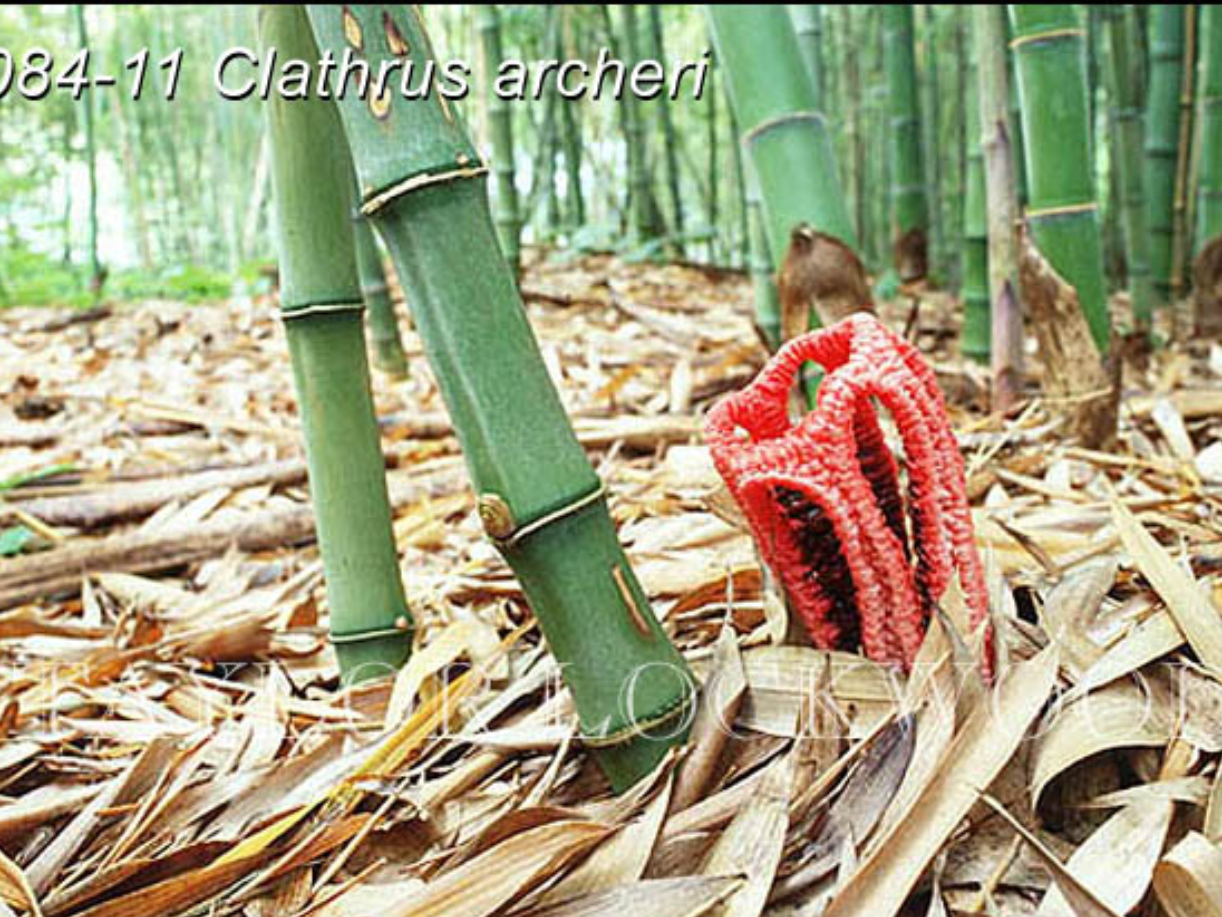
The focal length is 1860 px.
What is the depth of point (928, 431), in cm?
58.8
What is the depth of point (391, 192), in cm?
55.0
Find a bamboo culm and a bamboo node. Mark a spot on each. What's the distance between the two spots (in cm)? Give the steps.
Bamboo culm: pixel (377, 304), depth ≈ 147.1 cm
Bamboo node: pixel (542, 518), depth ≈ 56.1 cm
Offset across the image ≈ 23.0 cm
Depth offset = 147.1 - 56.1 = 91.0 cm
Straight-line distance = √(offset across the image² + depth offset²) = √(23.0² + 91.0²) = 93.9 cm
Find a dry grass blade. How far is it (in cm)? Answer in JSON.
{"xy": [1191, 610], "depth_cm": 60.3}
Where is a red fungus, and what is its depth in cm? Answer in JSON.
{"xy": [855, 491], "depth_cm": 57.7}
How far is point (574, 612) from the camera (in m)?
0.57
